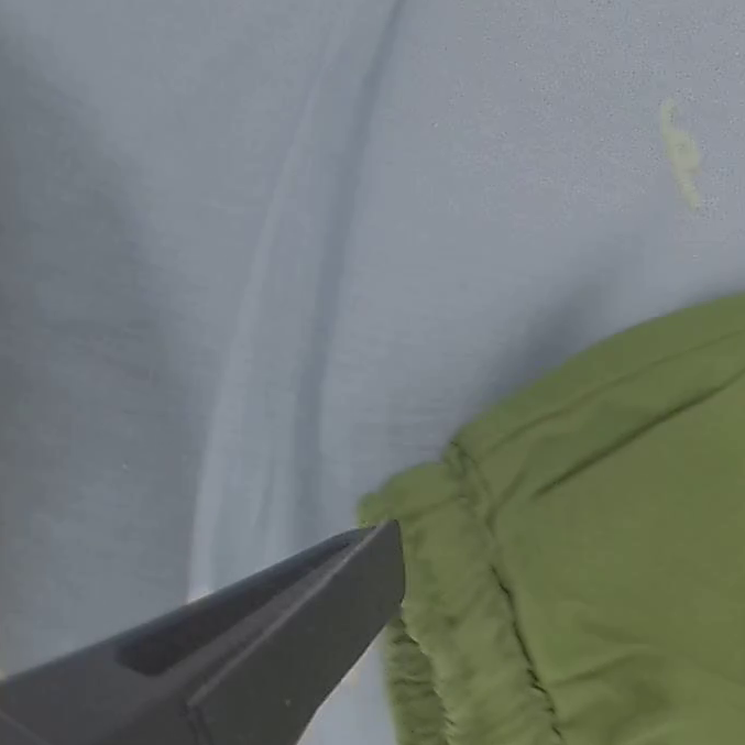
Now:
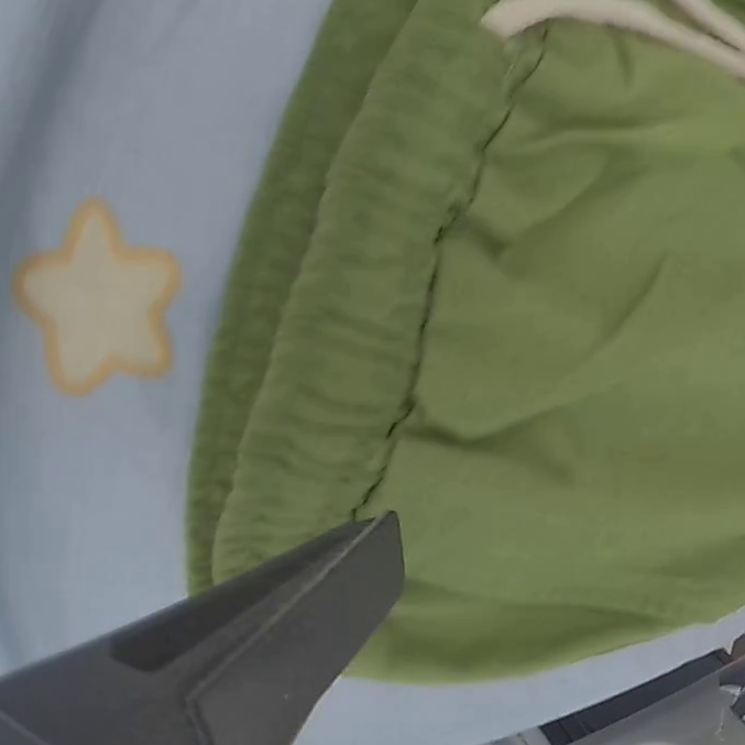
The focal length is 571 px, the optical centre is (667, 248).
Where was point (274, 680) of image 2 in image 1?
on the gripper
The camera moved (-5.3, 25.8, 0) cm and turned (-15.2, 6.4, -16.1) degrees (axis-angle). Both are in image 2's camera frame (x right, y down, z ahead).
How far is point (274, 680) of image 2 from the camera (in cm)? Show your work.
In image 1: it moves with the camera, so can't triangulate
Depth by eye ~ 5.1 cm
